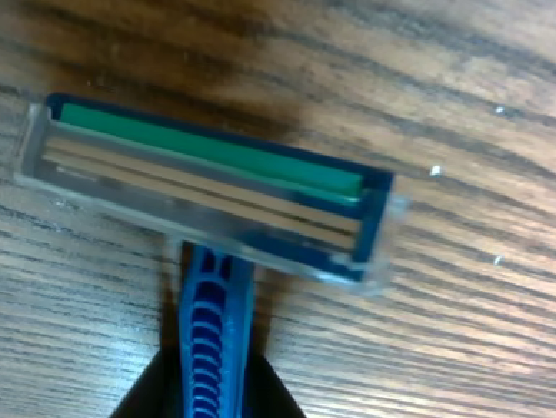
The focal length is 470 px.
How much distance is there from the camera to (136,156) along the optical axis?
0.057 meters

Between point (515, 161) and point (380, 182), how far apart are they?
0.083ft

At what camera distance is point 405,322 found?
91mm

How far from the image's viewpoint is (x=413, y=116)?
2.51 inches

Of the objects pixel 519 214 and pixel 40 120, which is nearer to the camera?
pixel 40 120

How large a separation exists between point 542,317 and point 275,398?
0.054 m

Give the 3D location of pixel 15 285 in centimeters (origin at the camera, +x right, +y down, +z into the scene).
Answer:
(-4.6, 1.4, 7.6)

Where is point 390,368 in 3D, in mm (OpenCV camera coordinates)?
(23, 33, 100)

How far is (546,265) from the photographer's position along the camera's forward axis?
0.277ft

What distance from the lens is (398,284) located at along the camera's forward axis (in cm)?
8.4

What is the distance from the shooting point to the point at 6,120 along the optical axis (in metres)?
0.057

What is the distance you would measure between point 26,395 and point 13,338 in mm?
21

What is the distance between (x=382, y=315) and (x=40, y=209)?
6.3cm

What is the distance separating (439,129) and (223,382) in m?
0.055

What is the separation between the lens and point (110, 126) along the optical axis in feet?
0.183

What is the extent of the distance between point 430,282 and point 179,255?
0.044m

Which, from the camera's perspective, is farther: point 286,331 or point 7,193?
point 286,331

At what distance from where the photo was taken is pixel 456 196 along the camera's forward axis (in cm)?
7.3

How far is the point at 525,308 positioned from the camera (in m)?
0.091

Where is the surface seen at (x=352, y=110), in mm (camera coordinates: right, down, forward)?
(9, -13, 62)

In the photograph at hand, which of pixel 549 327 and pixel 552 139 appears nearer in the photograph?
pixel 552 139
